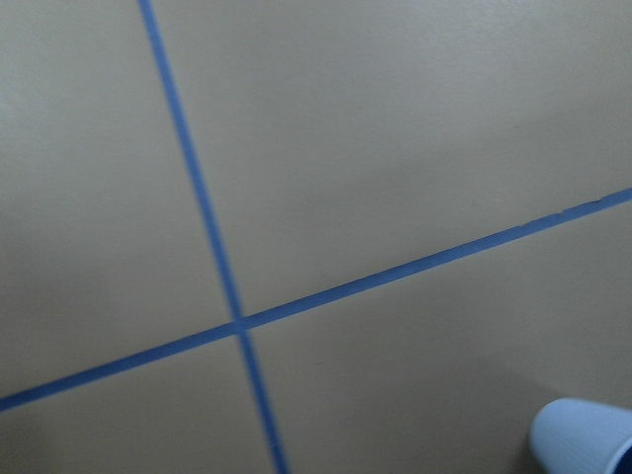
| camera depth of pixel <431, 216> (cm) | 36.9 |
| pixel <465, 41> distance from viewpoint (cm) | 38.6 |
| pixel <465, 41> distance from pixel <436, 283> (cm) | 20.5 |
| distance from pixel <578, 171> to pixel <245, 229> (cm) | 27.5 |
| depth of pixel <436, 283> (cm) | 36.3 |
